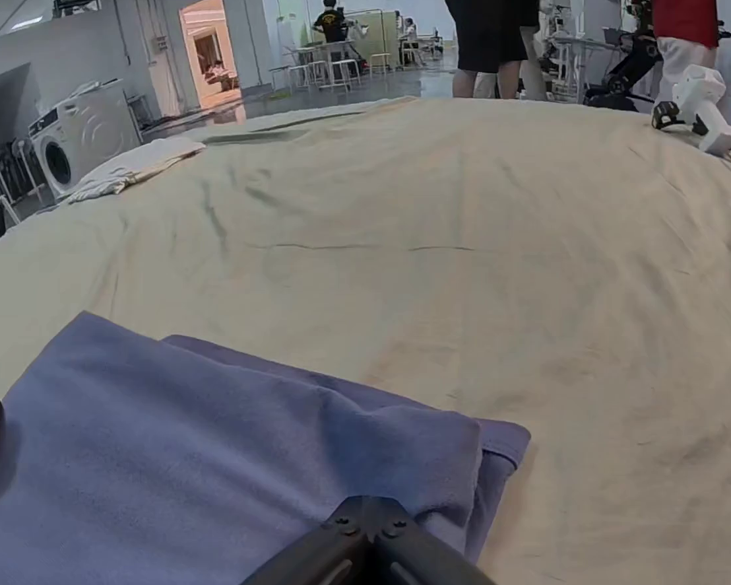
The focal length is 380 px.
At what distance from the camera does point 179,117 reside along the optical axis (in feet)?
18.834

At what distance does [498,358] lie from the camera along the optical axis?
177 mm

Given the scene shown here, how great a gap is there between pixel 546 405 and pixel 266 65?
7.143 metres

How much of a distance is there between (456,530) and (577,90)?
162.23 inches

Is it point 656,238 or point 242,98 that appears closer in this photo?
point 656,238

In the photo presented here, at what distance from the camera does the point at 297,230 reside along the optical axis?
308mm

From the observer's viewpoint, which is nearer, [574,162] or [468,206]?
[468,206]

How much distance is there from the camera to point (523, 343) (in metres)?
0.182

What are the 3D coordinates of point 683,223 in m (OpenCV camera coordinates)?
(0.299, -0.076, 0.269)

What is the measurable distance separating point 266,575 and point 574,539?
11.2cm

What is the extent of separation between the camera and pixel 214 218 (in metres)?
0.359

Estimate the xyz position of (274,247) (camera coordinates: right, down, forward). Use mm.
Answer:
(-71, -36, 290)

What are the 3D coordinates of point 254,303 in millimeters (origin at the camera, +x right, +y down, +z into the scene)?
(-72, 6, 236)

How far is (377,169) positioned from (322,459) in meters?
0.346

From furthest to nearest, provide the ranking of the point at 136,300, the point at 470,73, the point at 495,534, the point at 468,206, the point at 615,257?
the point at 470,73 > the point at 468,206 > the point at 136,300 > the point at 615,257 > the point at 495,534

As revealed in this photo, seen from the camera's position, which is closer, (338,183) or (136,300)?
(136,300)

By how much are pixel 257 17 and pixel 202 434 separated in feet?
23.748

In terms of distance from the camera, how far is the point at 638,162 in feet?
1.325

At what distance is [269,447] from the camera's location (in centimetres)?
12.5

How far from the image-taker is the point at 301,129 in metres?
0.650

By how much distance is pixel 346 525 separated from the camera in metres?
0.079

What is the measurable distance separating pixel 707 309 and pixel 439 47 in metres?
6.836

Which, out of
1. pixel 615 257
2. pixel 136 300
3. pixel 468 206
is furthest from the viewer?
pixel 468 206
